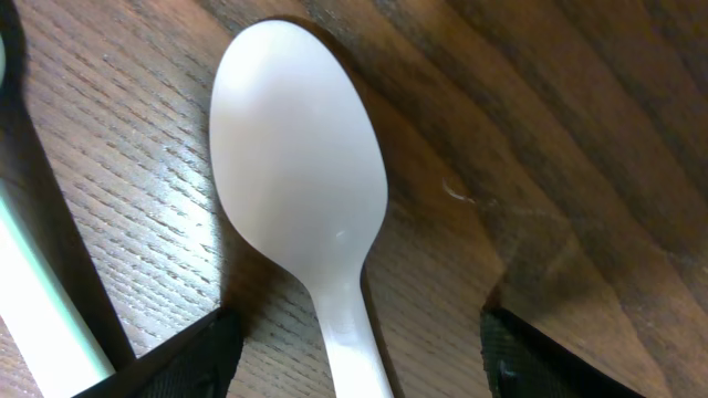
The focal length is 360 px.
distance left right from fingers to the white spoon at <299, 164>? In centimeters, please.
Left by 1.1 centimeters.
